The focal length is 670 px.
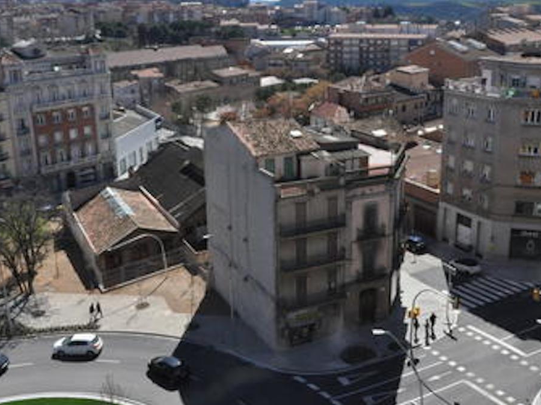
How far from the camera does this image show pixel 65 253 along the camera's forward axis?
73023mm

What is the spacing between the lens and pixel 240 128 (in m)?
51.4

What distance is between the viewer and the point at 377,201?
50.6 m

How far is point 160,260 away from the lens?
67.3 meters

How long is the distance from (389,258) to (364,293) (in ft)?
11.2

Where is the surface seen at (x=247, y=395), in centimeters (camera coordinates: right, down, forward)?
(-156, 1306, 4496)

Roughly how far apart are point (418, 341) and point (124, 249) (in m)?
30.4

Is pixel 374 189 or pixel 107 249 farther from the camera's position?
pixel 107 249

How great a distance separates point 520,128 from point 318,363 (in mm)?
30441

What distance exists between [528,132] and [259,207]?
28848 mm

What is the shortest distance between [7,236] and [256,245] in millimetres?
25138

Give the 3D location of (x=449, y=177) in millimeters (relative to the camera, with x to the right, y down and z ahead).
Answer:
(18664, -2635, 69648)

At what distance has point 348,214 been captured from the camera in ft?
162

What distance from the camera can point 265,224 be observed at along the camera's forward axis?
4837cm

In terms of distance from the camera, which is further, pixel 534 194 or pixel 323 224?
pixel 534 194

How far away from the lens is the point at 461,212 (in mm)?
68590

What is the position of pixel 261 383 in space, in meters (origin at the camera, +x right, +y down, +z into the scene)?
(-0.61, 12.61, 46.28)

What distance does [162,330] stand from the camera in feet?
177

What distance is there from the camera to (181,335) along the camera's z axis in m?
53.2

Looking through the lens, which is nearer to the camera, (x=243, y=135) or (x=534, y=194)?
(x=243, y=135)

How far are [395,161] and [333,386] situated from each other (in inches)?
739
